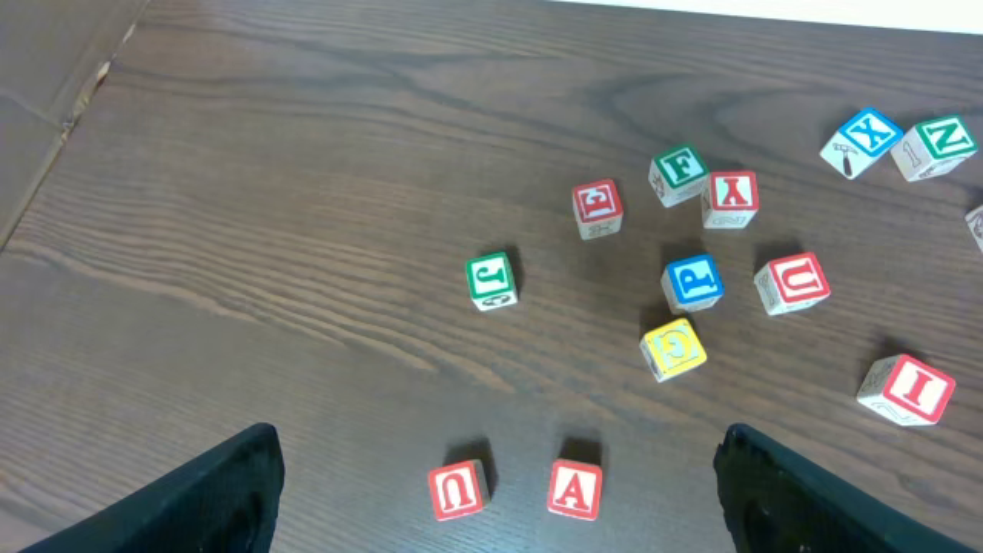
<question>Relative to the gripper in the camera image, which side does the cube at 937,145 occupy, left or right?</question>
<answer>right</answer>
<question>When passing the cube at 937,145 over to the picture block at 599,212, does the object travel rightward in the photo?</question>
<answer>no</answer>
